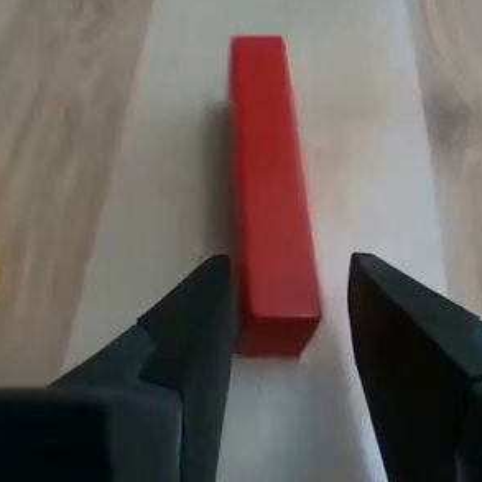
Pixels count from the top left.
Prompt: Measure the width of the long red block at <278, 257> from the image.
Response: ~1.5 centimetres

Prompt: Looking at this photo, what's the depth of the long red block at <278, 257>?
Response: ~10.6 centimetres

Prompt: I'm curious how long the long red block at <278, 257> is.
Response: ~7.8 centimetres

